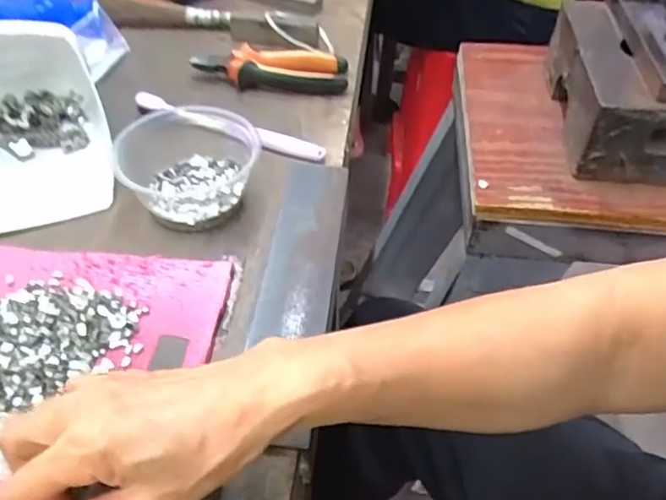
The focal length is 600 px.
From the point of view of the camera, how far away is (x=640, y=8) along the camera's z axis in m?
0.609

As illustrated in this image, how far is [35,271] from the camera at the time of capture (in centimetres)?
41.5

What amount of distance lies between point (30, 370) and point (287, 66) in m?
0.370

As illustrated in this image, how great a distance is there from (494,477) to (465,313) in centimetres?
23.4

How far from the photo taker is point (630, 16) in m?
0.613

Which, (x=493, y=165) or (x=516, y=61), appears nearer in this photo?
(x=493, y=165)

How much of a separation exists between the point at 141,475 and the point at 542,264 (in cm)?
43.7

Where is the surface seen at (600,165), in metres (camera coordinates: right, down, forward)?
(0.243, -0.077, 0.548)

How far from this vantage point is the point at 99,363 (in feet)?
1.180

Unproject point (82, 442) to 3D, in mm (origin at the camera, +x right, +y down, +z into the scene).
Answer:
(-105, 81, 253)

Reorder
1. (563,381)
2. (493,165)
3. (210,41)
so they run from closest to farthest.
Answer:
(563,381), (493,165), (210,41)

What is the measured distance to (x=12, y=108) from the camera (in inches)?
20.82

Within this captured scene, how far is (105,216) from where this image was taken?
472 millimetres

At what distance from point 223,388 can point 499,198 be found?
0.354 meters

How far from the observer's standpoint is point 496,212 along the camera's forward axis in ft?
1.778

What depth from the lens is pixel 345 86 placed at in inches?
23.16

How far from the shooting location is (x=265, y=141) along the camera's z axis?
1.719ft

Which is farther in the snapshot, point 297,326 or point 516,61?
point 516,61

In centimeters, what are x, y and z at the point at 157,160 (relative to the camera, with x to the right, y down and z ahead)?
(-14.0, -7.2, 48.2)

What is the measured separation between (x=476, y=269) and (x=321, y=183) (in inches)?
7.89

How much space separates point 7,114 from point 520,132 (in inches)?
19.02

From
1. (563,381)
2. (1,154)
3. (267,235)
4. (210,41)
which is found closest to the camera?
(563,381)

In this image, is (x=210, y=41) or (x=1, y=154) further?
(x=210, y=41)
